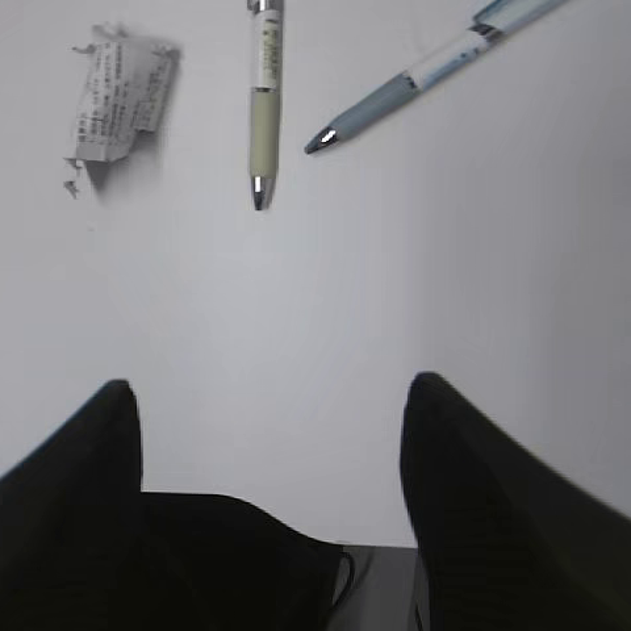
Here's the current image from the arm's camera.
**Question:** Work out how far the gripper fingertips are from the white pen @ (x=266, y=99). Measure in mm.
**Answer:** 195

